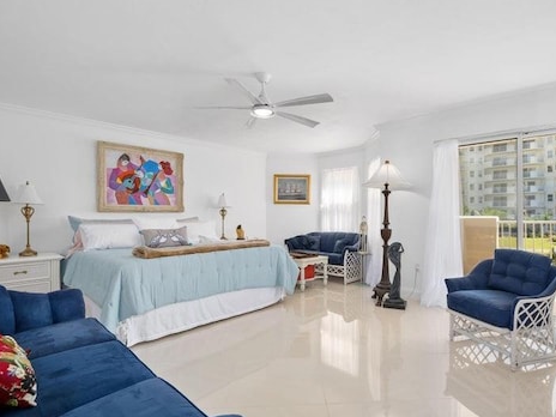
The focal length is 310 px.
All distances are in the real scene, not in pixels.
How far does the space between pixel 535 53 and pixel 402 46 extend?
116 centimetres

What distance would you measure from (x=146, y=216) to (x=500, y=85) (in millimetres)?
4959

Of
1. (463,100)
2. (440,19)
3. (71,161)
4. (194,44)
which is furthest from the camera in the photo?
(71,161)

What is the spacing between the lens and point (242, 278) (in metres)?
3.81

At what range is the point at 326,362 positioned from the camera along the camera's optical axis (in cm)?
254

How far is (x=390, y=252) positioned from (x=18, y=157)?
4749mm

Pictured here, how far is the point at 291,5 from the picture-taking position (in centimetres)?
196

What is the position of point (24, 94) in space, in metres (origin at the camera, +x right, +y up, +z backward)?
(-2.68, 1.22, -3.62)

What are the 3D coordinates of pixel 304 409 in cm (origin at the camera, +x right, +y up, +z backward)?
(18, -125, -193)

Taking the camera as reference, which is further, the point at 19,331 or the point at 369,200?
the point at 369,200

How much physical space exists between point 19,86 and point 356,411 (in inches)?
167

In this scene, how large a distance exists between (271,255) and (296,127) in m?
1.90

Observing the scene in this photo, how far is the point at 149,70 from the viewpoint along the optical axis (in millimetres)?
2949

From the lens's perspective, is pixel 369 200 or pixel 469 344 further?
pixel 369 200

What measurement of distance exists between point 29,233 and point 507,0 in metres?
5.14

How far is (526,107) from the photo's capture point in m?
3.31

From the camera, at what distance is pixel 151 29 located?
90.8 inches

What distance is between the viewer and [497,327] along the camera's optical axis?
2.37m

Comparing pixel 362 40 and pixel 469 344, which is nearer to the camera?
pixel 362 40

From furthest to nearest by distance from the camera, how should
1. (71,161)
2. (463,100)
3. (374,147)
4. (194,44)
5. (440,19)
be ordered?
(374,147) > (71,161) > (463,100) > (194,44) > (440,19)

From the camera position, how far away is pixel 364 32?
2.22 metres

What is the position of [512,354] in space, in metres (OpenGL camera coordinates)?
(1.83, -1.13, -2.27)

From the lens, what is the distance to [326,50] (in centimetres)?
248
